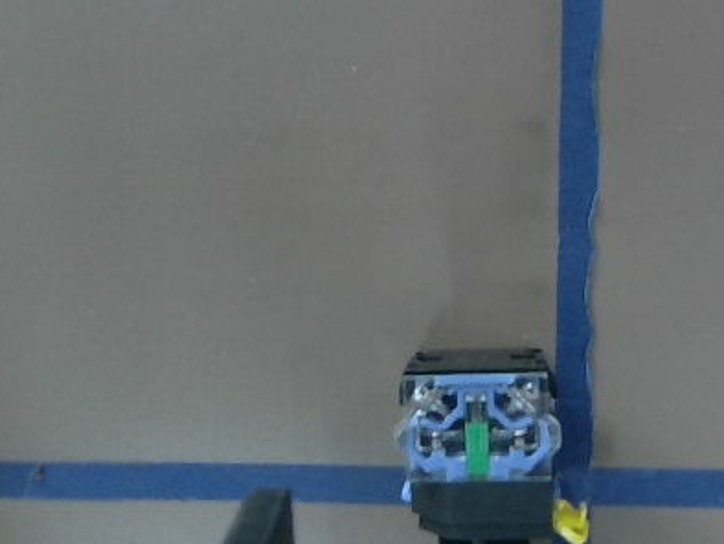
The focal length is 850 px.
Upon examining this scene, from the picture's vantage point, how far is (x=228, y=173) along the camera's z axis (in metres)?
0.219

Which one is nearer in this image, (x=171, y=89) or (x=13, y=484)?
(x=171, y=89)

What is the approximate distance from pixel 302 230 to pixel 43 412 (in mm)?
84

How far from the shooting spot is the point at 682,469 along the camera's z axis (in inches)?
8.32

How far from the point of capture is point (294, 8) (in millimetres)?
210

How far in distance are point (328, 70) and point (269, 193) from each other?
0.112ft

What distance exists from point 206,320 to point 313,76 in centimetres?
6.8

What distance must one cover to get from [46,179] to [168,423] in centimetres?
7.0

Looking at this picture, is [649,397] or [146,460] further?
[146,460]

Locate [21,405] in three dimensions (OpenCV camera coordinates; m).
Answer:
(-0.088, 0.034, 0.235)

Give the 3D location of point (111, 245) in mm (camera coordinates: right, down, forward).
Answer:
(-64, -7, 226)

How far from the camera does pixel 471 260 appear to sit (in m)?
0.212

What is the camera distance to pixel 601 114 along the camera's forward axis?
0.664 ft

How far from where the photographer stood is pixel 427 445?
0.634ft

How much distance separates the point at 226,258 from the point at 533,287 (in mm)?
78

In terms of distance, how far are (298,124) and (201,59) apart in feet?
0.096

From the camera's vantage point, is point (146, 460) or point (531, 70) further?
point (146, 460)

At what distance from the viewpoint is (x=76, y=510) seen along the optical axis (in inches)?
9.31

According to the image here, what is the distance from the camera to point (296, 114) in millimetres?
214

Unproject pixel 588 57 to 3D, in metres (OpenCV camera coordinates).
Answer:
(0.055, -0.052, 0.201)

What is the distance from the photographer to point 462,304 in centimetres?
21.4
